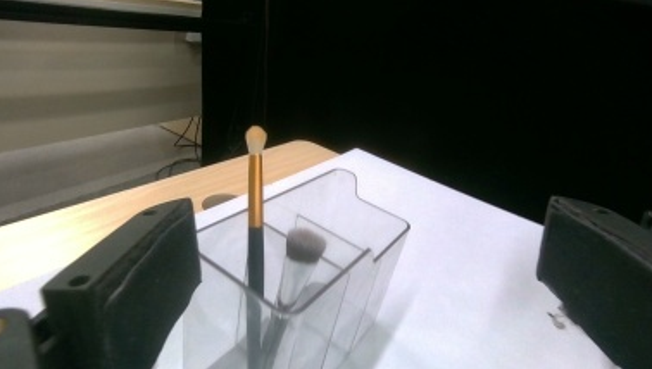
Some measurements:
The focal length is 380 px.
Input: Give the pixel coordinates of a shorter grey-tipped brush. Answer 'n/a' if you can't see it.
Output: column 297, row 257
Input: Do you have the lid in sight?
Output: No
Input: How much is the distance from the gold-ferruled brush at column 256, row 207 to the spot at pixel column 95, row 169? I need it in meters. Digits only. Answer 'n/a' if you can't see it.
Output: 1.77
